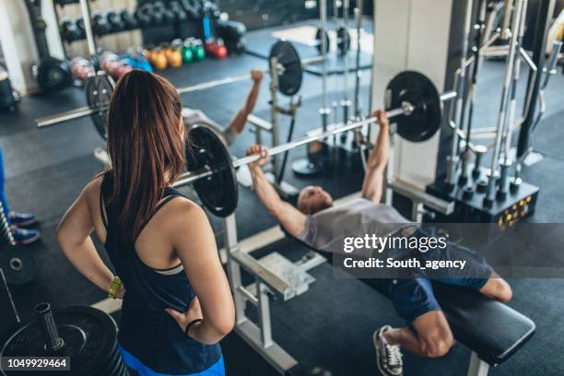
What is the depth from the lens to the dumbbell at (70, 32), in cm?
653.9
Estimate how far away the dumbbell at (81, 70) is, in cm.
608.2
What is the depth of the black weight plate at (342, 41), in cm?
506.1
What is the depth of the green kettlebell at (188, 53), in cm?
741.0
